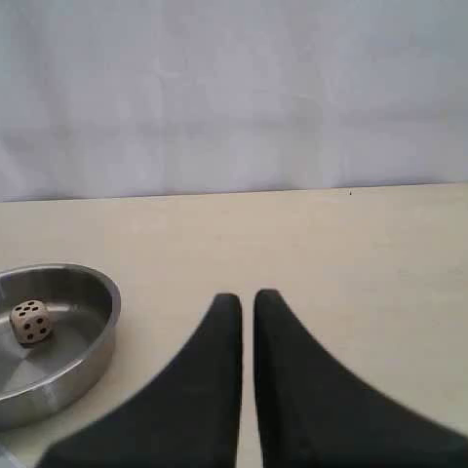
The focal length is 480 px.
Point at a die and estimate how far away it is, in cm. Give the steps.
Position in the image: (30, 322)
Edge pixels: (24, 302), (37, 342)
Apparent size = sqrt((37 - 24)**2 + (342 - 302)**2) = 42 px
True size ~ 3.8 cm
Distance = focal length * true size / apparent size = 480 * 3.8 / 42 = 43.4 cm
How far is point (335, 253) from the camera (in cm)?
55.3
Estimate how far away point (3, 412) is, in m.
0.333
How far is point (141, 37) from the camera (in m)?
0.617
